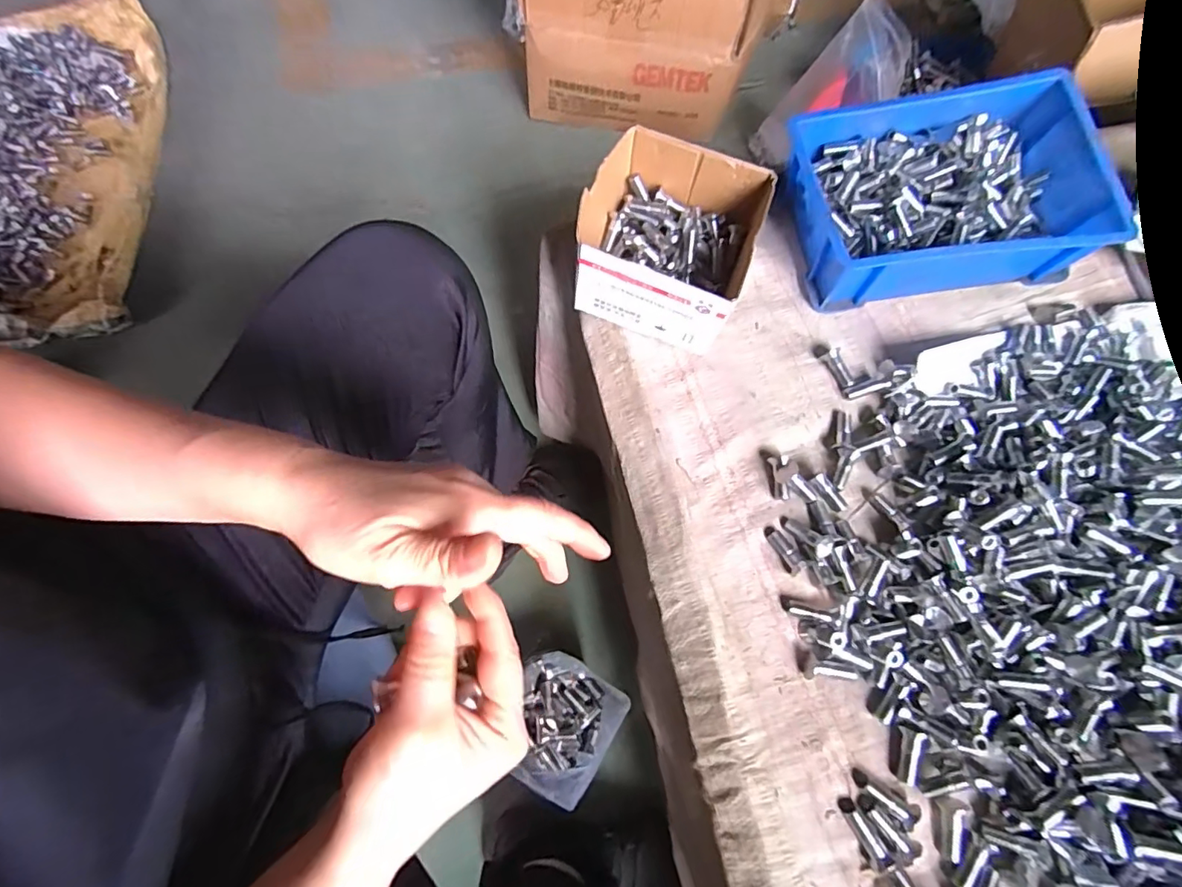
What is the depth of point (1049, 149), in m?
0.454
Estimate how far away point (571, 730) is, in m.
0.553
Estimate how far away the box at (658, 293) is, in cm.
47.8
